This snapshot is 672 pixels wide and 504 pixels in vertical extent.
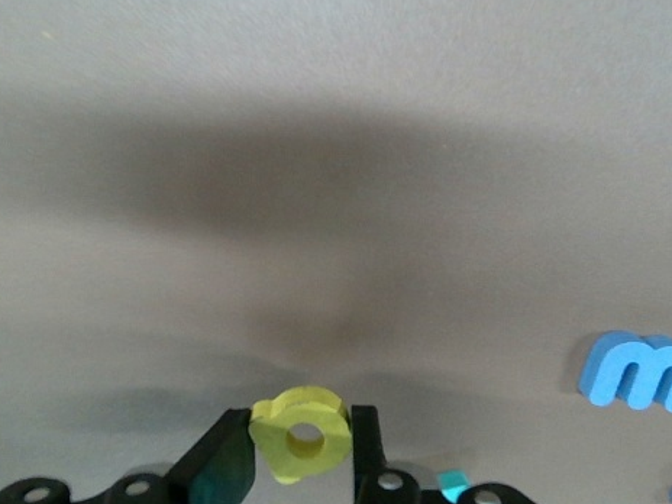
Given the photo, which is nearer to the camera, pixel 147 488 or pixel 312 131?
pixel 147 488

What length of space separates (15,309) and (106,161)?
0.166 ft

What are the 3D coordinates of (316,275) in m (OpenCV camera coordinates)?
(-0.006, 0.007, 0.162)

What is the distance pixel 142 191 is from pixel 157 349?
0.047m

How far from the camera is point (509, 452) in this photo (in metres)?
0.192

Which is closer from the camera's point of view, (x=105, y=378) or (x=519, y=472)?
(x=105, y=378)

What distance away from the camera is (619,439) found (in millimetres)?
196

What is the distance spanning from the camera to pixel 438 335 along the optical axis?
17.3 centimetres

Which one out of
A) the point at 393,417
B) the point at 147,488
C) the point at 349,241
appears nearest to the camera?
the point at 147,488

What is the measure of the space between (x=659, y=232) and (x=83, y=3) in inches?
6.76

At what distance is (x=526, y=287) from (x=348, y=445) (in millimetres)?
70

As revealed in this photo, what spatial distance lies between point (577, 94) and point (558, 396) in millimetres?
97

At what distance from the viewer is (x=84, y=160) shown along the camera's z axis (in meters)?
0.143

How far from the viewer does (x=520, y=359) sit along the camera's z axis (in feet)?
0.589

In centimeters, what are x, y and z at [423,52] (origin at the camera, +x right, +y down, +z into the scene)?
(2.3, -5.2, 14.3)

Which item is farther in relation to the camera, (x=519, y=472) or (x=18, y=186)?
(x=519, y=472)

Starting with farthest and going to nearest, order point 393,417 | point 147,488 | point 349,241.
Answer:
point 393,417, point 349,241, point 147,488

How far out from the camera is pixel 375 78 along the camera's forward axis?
0.473ft

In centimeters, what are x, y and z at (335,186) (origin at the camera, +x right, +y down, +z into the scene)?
(0.0, -1.8, 15.3)

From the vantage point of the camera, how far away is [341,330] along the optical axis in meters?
0.169

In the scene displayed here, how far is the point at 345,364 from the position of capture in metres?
0.173

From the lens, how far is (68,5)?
13.0 cm

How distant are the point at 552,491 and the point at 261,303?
0.125 metres
